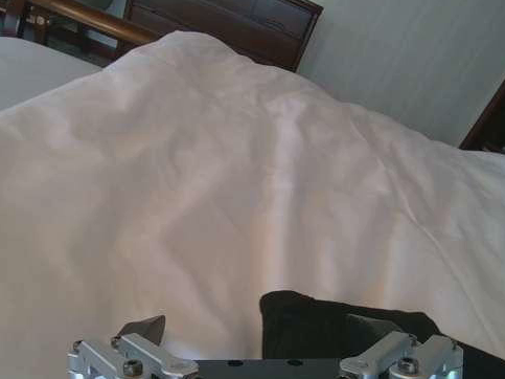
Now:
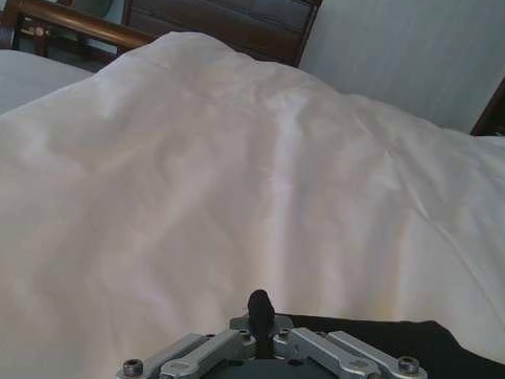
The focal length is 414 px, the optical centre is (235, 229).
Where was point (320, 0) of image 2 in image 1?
[321, 8]
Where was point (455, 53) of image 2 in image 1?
[448, 69]
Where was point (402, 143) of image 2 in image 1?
[394, 152]
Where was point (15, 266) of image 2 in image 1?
[50, 237]
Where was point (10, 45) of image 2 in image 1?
[15, 33]
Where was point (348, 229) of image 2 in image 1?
[342, 227]
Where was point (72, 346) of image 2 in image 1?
[103, 308]
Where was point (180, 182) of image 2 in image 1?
[190, 174]
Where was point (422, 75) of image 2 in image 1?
[416, 88]
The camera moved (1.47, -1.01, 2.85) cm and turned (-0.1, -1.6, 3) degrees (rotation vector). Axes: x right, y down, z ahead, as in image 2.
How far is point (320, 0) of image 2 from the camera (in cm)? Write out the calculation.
In image 1: (321, 8)
Lens distortion: small
With the camera's turn undone = (321, 8) rotated by (0.1, 1.6, -3) degrees = (321, 1)
Shift in x = 321 - 320 = 1 px, too small to triangulate
Depth by eye: about 250.2 cm
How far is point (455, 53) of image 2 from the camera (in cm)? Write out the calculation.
In image 1: (448, 69)
Lens distortion: small
With the camera's turn undone = (448, 69) rotated by (0.1, 1.6, -3) degrees = (454, 54)
Shift in x = 454 - 455 = -1 px, too small to triangulate
Depth by eye: about 306.0 cm
